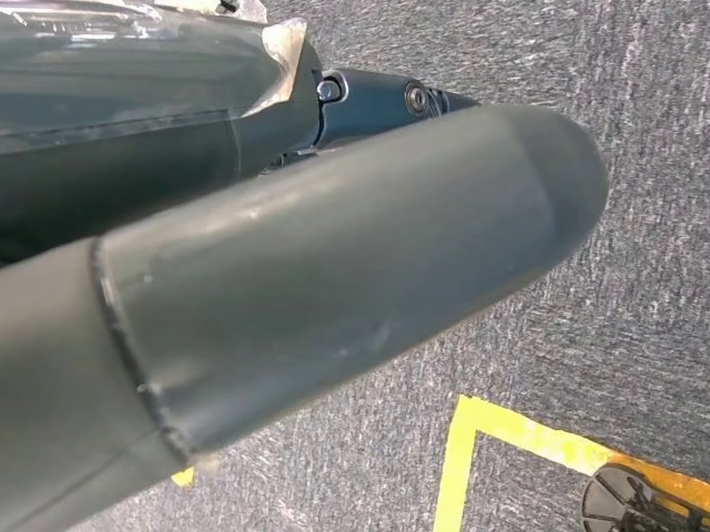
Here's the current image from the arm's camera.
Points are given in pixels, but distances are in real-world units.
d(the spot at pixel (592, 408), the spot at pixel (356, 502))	0.434 m
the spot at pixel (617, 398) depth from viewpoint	0.511 m
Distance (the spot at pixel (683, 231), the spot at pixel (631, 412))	0.203 m
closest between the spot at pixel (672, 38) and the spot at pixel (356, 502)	The spot at pixel (672, 38)
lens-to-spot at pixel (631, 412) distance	0.499 m
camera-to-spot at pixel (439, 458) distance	0.674 m
